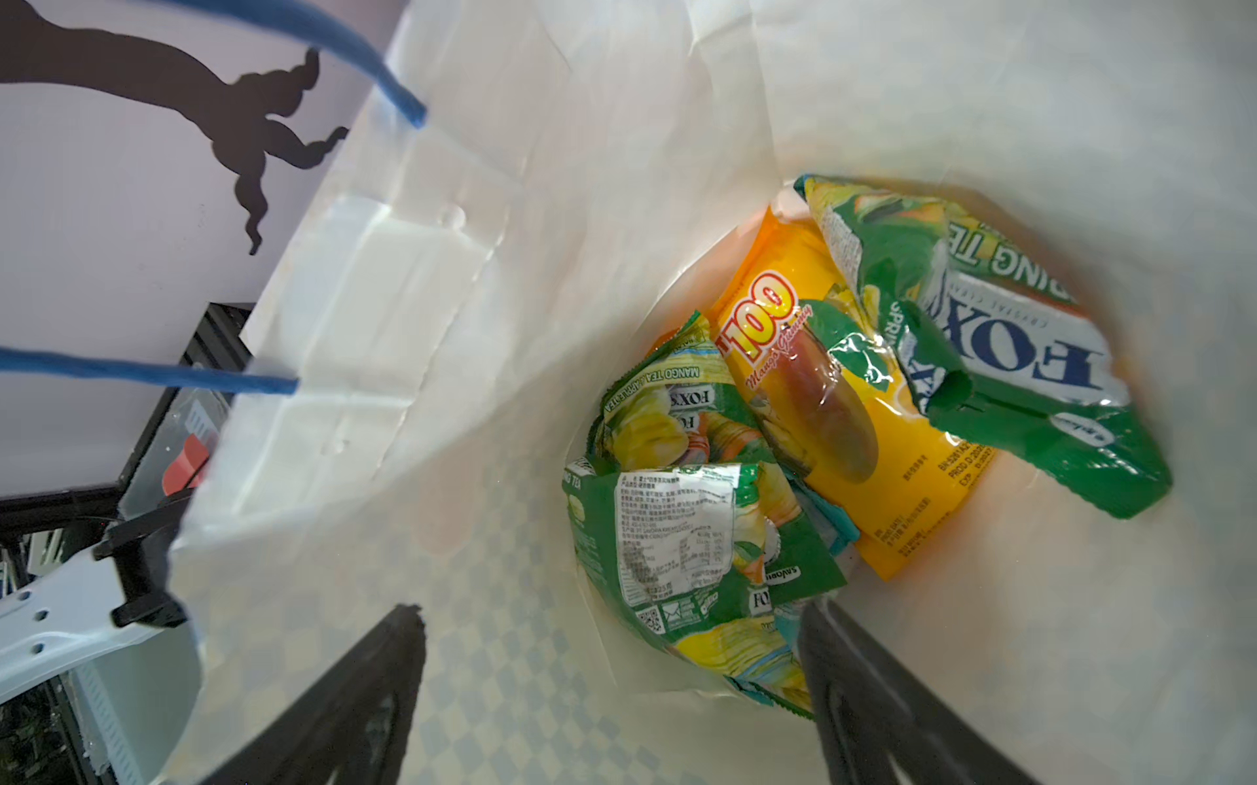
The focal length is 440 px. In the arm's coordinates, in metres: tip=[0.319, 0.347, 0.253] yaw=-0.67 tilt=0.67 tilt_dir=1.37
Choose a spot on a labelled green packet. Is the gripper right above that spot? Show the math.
Labelled green packet: pixel (679, 536)
Spot straight below the gripper: (700, 525)
Gap right in the image ~ -0.010 m
Gap up in the image ~ -0.005 m
Image right, in the arm's axes = (cos(yaw), sin(yaw)) = (cos(-0.67), sin(-0.67)) = (0.784, -0.621)
Image up, in the arm's axes = (-sin(yaw), cos(yaw)) = (0.621, 0.784)
Move = gap right * image right + gap up * image up = -0.010 * (0.784, -0.621) + (-0.005) * (0.621, 0.784) = (-0.011, 0.002) m
Target = tip + move = (0.319, 0.347) + (-0.011, 0.002) = (0.308, 0.349) m
Length of the move = sqrt((-0.011)**2 + 0.002**2) = 0.011 m
Lined up (within 0.02 m)? 0.011 < 0.02, so yes
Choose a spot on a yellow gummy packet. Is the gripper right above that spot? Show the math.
Yellow gummy packet: pixel (817, 408)
Spot straight below the gripper: (700, 525)
Gap right in the image ~ 0.058 m
Gap up in the image ~ 0.055 m
Image right, in the arm's axes = (cos(yaw), sin(yaw)) = (cos(-0.67), sin(-0.67)) = (0.784, -0.621)
Image up, in the arm's axes = (-sin(yaw), cos(yaw)) = (0.621, 0.784)
Move = gap right * image right + gap up * image up = 0.058 * (0.784, -0.621) + 0.055 * (0.621, 0.784) = (0.080, 0.007) m
Target = tip + move = (0.319, 0.347) + (0.080, 0.007) = (0.399, 0.354) m
Length of the move = sqrt(0.080**2 + 0.007**2) = 0.080 m
Lined up (within 0.02 m)? 0.080 >= 0.02, so no
